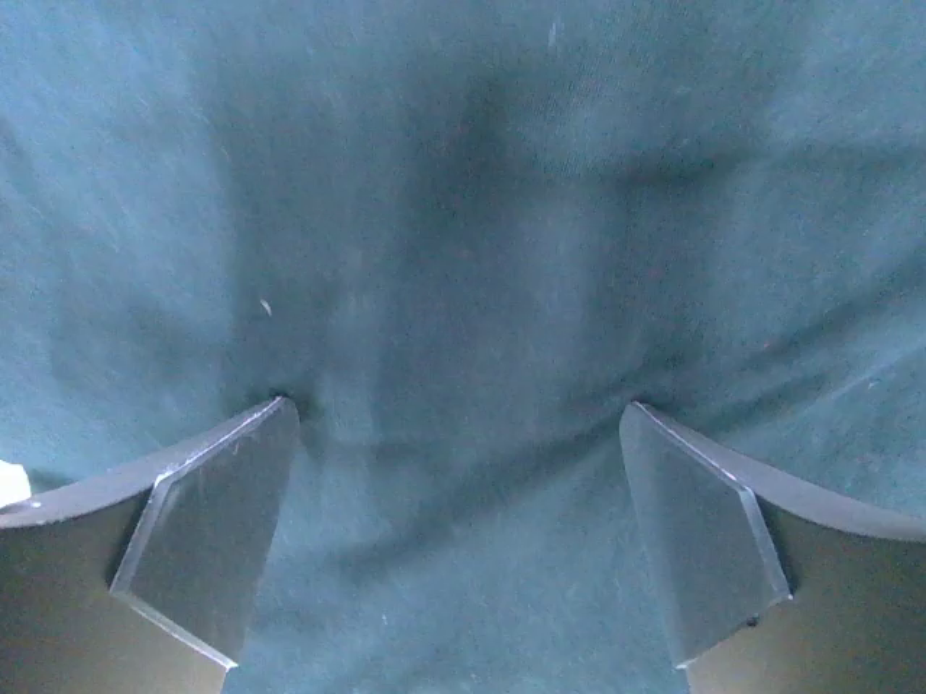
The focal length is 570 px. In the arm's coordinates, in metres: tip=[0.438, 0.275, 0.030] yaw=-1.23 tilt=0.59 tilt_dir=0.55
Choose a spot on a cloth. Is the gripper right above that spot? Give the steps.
Cloth: at (470, 224)
Where the gripper would land: (454, 414)
Offset right in the image ≈ 0.004 m
Offset up in the image ≈ 0.050 m
Image right, in the arm's axes = (cos(yaw), sin(yaw)) = (cos(-1.23), sin(-1.23)) = (0.334, -0.942)
Image up, in the arm's axes = (-sin(yaw), cos(yaw)) = (0.942, 0.334)
Move = offset right * image right + offset up * image up = 0.004 * (0.334, -0.942) + 0.050 * (0.942, 0.334) = (0.048, 0.013) m
New position = tip + move = (0.438, 0.275) + (0.048, 0.013) = (0.486, 0.288) m
Length of the move = sqrt(0.048^2 + 0.013^2) = 0.050 m
Lined up (within 0.02 m)? 0.050 >= 0.02, so no
